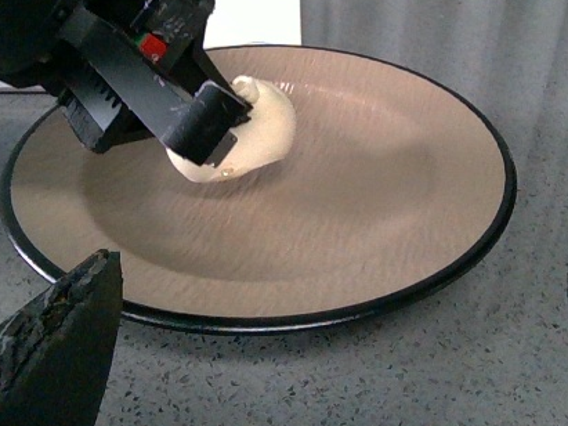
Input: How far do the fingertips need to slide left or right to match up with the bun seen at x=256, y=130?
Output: 2.1 centimetres to the left
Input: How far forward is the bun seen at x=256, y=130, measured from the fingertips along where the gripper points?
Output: 12.6 centimetres
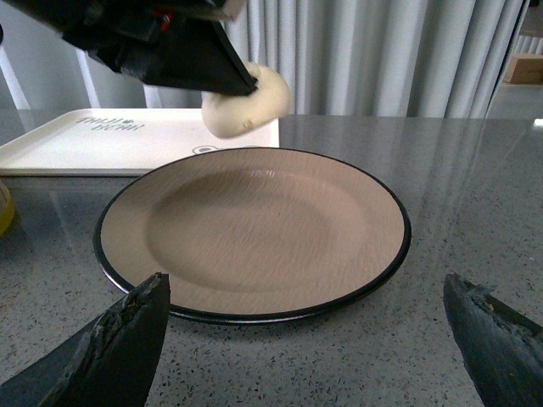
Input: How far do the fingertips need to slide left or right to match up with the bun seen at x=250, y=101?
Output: 2.4 centimetres to the left
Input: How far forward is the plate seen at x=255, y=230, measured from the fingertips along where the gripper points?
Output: 16.1 centimetres
